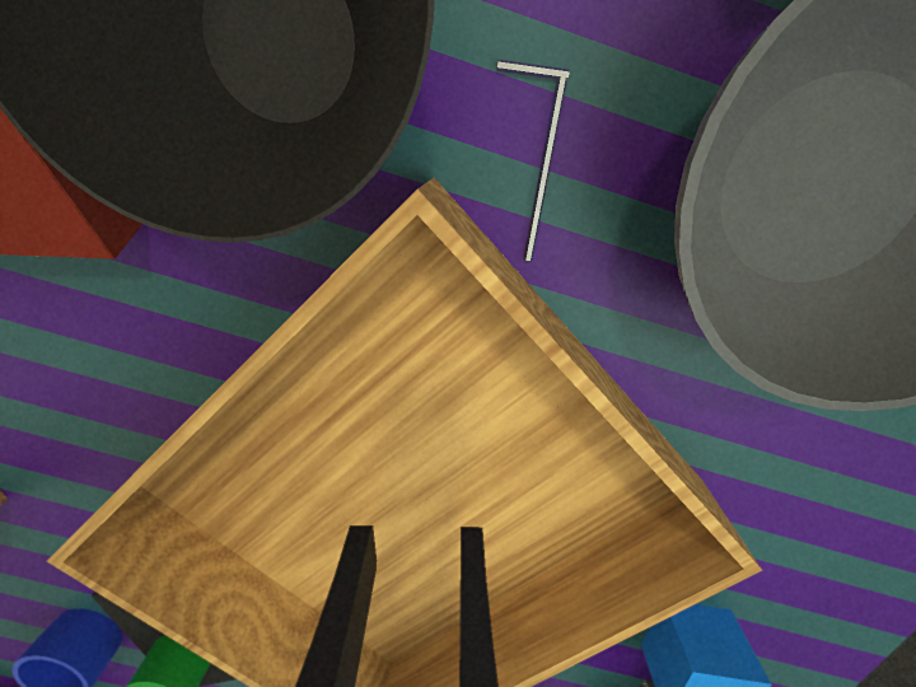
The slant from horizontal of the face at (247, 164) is 59°.
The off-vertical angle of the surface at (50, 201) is 63°.
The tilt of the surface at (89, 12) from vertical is 30°.
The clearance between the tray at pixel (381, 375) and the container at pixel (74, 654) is 0.10 m.
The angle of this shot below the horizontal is 67°.
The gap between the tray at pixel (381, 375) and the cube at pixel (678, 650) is 0.05 m.
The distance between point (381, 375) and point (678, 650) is 0.19 m.
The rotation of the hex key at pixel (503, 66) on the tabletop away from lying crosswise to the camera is 83°.
